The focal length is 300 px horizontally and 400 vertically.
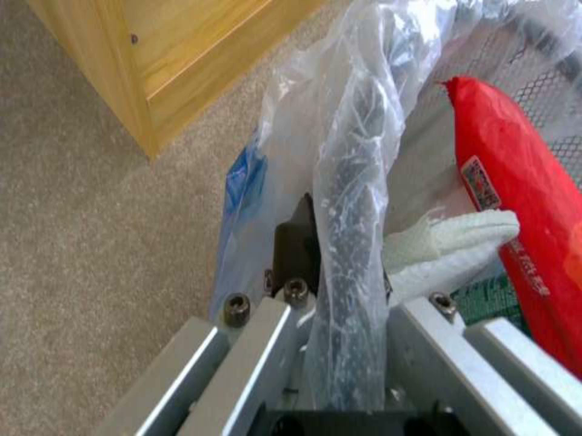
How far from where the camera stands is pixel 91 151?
43.4cm

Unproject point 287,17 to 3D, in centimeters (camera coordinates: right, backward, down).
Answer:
(-0.3, -54.1, -27.9)

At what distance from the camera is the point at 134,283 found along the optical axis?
0.39 metres

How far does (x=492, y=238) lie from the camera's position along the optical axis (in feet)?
0.46

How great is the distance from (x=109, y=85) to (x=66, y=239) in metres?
0.17

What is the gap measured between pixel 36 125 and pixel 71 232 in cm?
14.6

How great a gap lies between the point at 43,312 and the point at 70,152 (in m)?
0.17

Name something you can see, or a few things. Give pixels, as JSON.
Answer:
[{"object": "white slipper", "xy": [448, 246]}]

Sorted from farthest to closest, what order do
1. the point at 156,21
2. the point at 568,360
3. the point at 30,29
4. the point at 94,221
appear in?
the point at 30,29 → the point at 94,221 → the point at 156,21 → the point at 568,360

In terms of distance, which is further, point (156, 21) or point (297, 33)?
point (297, 33)

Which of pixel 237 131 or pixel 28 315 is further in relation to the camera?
pixel 237 131

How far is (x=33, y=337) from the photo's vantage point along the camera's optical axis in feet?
1.15

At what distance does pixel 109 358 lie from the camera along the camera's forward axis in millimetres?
360

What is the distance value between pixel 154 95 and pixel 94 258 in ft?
0.59

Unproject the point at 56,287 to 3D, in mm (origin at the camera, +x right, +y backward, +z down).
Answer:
(-297, -373, 65)

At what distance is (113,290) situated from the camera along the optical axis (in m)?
0.38

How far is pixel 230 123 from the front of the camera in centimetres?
49.1

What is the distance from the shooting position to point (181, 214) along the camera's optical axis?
1.413 ft
